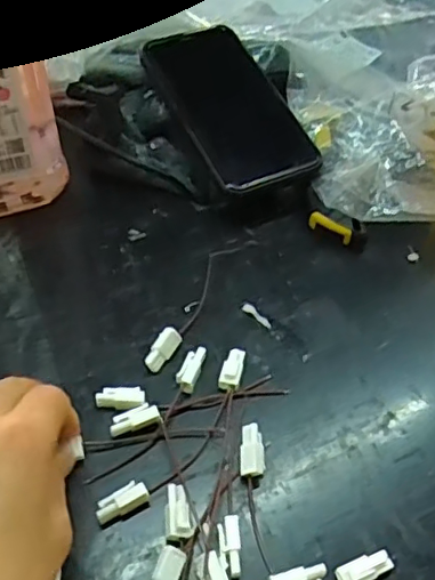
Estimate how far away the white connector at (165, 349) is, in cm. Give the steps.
Edges: (176, 329), (148, 369)
Real size across the line of sight ≈ 2.7 cm
Apparent size = √((176 − 148)² + (369 − 329)²) = 49 px
Focal length ≈ 650 px
Distance = focal length × real size / apparent size = 650 × 2.7 / 49 = 35.8 cm
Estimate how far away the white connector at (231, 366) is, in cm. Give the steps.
Edges: (238, 348), (226, 390)
Real size across the line of sight ≈ 2.4 cm
Apparent size = √((238 − 226)² + (390 − 348)²) = 44 px
Distance = focal length × real size / apparent size = 650 × 2.4 / 44 = 35.5 cm
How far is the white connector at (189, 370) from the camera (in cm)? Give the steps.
Edges: (200, 346), (182, 392)
Real size across the line of sight ≈ 2.7 cm
Apparent size = √((200 − 182)² + (392 − 346)²) = 49 px
Distance = focal length × real size / apparent size = 650 × 2.7 / 49 = 35.8 cm
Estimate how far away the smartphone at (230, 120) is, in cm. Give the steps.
Edges: (176, 34), (278, 184)
Real size across the line of sight ≈ 12.7 cm
Apparent size = √((278 − 176)² + (184 − 34)²) = 181 px
Distance = focal length × real size / apparent size = 650 × 12.7 / 181 = 45.6 cm
